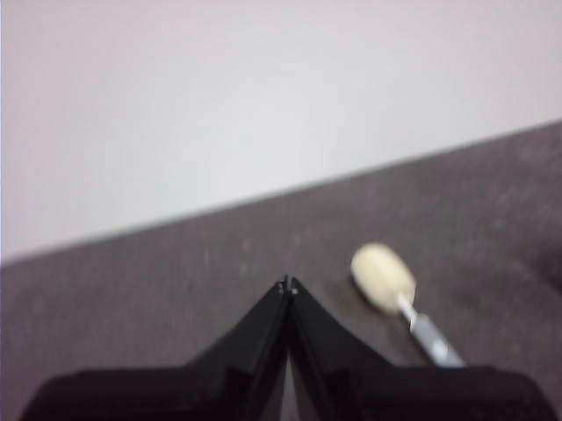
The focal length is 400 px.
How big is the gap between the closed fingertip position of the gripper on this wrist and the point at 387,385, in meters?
0.080

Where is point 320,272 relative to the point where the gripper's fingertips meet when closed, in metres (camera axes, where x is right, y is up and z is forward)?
(0.043, -0.055, 0.396)

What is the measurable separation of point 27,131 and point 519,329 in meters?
0.730

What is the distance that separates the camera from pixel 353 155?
2.710ft

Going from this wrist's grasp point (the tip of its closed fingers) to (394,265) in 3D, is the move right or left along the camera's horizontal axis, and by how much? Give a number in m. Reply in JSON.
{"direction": "right", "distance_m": 0.118}

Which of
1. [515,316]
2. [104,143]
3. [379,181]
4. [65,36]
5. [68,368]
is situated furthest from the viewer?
[379,181]

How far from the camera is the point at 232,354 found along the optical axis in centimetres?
8.3

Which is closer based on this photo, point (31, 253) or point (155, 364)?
point (155, 364)

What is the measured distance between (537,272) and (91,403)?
518 mm

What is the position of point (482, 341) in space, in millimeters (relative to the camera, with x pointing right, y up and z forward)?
(185, -124, 379)

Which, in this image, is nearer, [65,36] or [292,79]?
[65,36]

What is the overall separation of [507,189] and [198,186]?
543 millimetres

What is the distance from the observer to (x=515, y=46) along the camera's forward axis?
83.9cm

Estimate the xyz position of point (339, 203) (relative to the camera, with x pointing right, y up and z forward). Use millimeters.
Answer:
(94, 15, 720)

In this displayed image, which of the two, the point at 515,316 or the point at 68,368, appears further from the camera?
the point at 68,368

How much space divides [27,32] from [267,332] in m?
0.691

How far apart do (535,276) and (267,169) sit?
48.5cm

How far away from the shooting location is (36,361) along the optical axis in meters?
0.451

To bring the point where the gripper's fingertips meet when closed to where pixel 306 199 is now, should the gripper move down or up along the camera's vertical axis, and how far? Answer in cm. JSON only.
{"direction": "up", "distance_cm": 4.9}

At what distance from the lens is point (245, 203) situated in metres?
0.789

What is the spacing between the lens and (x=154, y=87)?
2.193 ft

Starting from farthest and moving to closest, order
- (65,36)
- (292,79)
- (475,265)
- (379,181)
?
(379,181)
(292,79)
(65,36)
(475,265)

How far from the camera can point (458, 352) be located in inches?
14.65

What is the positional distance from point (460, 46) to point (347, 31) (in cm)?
25.0

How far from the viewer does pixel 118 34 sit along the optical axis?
2.052ft

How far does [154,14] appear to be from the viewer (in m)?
0.629

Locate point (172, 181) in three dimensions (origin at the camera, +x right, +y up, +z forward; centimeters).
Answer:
(-21.3, 5.4, 73.8)
